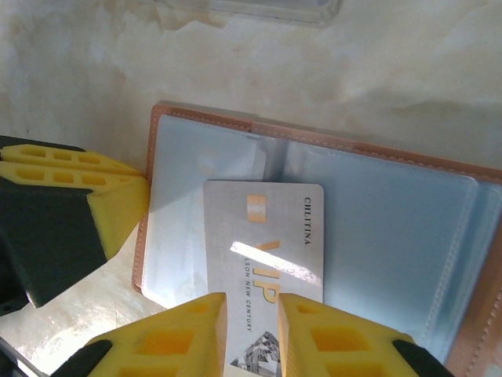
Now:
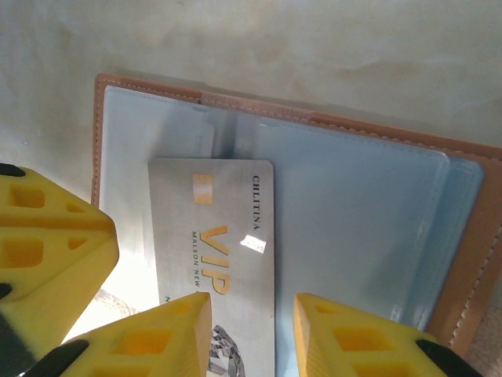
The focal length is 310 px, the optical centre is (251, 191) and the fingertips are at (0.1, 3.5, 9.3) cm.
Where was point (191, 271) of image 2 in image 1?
[243, 282]
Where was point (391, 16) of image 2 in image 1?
[436, 64]
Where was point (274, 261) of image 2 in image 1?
[323, 273]
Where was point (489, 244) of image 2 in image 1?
out of view
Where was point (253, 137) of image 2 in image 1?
[302, 164]
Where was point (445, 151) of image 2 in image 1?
[474, 176]
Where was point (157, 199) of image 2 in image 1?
[210, 217]
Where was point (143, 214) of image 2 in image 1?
[195, 230]
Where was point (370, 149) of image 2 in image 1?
[408, 174]
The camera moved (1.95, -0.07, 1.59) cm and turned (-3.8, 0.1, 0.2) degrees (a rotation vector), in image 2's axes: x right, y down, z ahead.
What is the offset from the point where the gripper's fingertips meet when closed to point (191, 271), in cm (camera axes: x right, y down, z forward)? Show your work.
Match in image 1: (243, 282)
Lens distortion: small
Without the rotation = (243, 282) rotated by (3.8, -0.1, -0.2) degrees = (243, 260)
Parallax in x = 243 - 191 = 52 px
Pixels from centre = 243 - 251 = -8 px
Depth = (focal length * move right - pixels from centre * move ahead) / parallax = (310 * 1.95 - (-8) * 1.59) / 52 = (604.5 - (-12.72)) / 52 = 617.22 / 52 = 11.9 cm
Right of the camera = (x - centre x) * depth / focal length = (191 - 251) * 11.9 / 310 = -2.3 cm
Down from the camera = (y - centre y) * depth / focal length = (271 - 191) * 11.9 / 310 = 3.1 cm
From the fingertips = (right, down, depth) - fingertips = (-2.3, 3.1, 11.9) - (0.1, 3.5, 9.3) = (-2.4, -0.4, 2.6) cm
Between the fingers? no
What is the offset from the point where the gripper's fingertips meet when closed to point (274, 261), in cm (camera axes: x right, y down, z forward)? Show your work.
Match in image 1: (323, 273)
Lens distortion: small
Without the rotation = (323, 273) rotated by (3.8, -0.1, -0.2) degrees = (322, 251)
Parallax in x = 322 - 274 = 48 px
Pixels from centre = 322 - 251 = 71 px
Depth = (focal length * move right - pixels from centre * move ahead) / parallax = (310 * 1.95 - 71 * 1.59) / 48 = (604.5 - 112.89) / 48 = 491.61 / 48 = 10.2 cm
Right of the camera = (x - centre x) * depth / focal length = (274 - 251) * 10.2 / 310 = 0.8 cm
Down from the camera = (y - centre y) * depth / focal length = (261 - 191) * 10.2 / 310 = 2.3 cm
From the fingertips = (right, down, depth) - fingertips = (0.8, 2.3, 10.2) - (0.1, 3.5, 9.3) = (0.7, -1.2, 0.9) cm
Between the fingers? maybe
